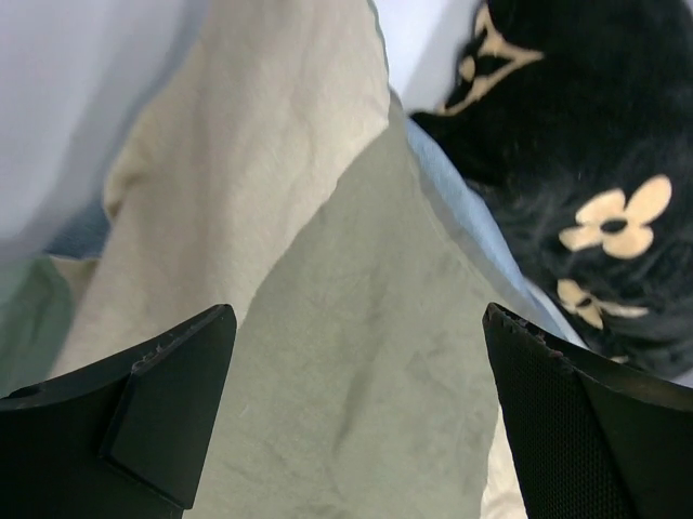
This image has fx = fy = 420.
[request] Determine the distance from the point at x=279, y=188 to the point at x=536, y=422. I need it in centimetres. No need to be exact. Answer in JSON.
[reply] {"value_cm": 20}
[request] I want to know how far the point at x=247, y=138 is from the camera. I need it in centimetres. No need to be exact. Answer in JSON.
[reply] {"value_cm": 25}
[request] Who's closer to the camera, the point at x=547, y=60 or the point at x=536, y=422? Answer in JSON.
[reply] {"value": "point at x=536, y=422"}
